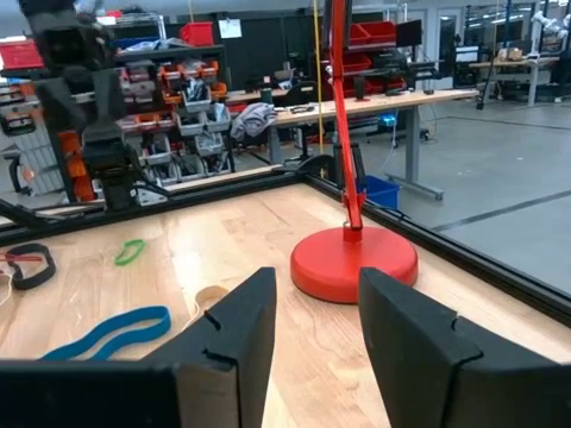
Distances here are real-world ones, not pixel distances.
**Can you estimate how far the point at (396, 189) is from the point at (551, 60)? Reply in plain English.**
The point at (551, 60) and the point at (396, 189) are 403.7 cm apart.

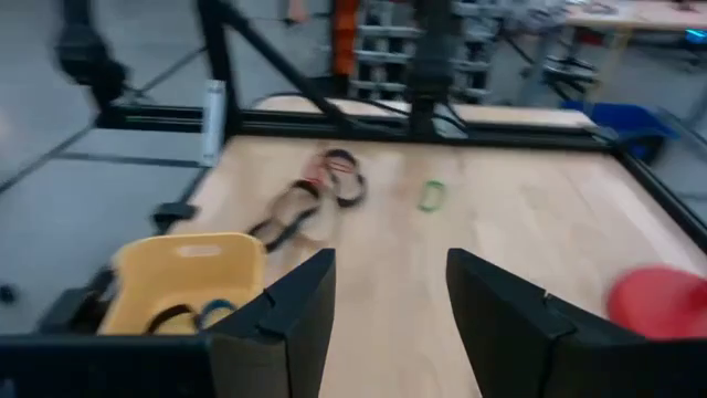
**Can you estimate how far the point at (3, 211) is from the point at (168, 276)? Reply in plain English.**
The point at (168, 276) and the point at (3, 211) are 190.5 cm apart.

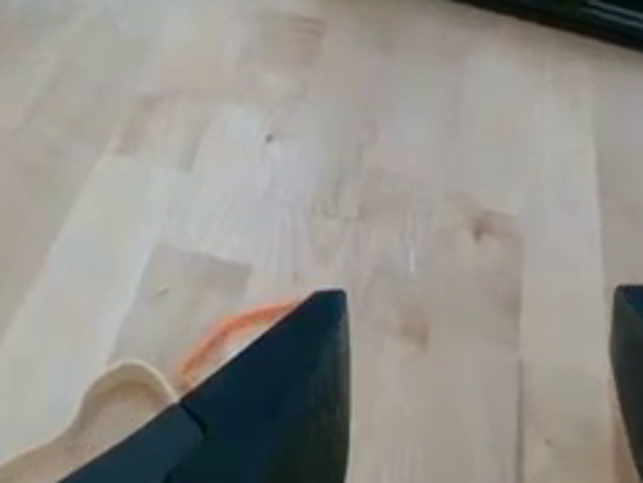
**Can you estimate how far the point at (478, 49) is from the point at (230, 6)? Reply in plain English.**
The point at (230, 6) and the point at (478, 49) are 17.3 cm apart.

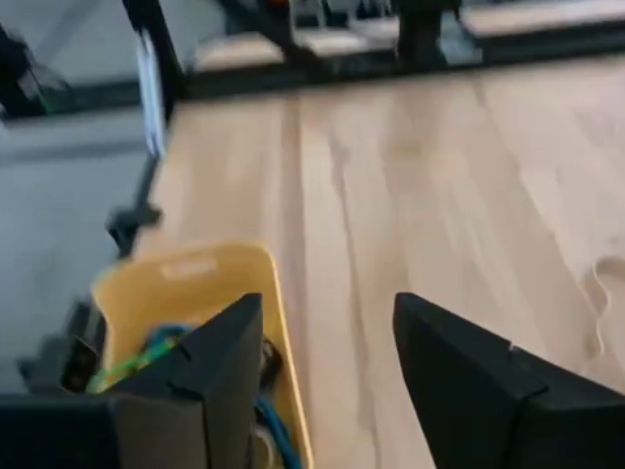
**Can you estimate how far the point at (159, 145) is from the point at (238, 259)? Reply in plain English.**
The point at (238, 259) and the point at (159, 145) are 27.9 cm apart.

